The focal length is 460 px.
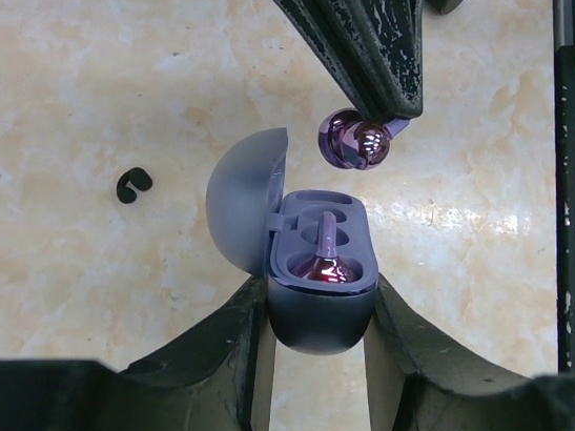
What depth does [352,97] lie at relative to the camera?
11.9cm

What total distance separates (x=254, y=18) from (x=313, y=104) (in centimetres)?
9.2

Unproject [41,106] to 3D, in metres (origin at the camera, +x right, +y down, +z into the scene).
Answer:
(-0.188, -0.083, 0.361)

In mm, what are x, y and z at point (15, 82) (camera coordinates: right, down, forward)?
(-211, -104, 368)

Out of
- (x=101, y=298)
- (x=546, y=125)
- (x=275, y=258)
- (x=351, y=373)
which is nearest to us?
(x=275, y=258)

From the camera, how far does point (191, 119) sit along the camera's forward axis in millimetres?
353

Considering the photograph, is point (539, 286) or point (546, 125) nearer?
point (539, 286)

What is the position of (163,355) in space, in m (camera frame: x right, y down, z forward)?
(-0.021, 0.024, 0.080)

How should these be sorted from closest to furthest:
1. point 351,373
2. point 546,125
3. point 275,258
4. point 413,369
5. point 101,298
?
point 413,369, point 275,258, point 351,373, point 101,298, point 546,125

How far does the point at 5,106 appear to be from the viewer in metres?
0.362

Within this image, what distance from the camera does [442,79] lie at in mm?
356

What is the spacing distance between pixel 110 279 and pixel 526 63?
1.179 feet

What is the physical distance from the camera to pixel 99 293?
0.319 m

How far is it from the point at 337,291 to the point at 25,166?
0.324 m

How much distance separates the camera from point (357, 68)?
11.2 cm

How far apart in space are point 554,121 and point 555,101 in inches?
0.70

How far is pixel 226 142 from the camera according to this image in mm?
347

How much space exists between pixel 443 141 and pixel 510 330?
14.6 cm

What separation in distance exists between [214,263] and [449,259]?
166 millimetres

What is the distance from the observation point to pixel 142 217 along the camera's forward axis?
1.093 ft

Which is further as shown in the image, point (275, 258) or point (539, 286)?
point (539, 286)

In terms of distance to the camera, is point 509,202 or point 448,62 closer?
point 509,202

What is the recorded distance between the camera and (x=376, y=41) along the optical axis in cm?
10.7
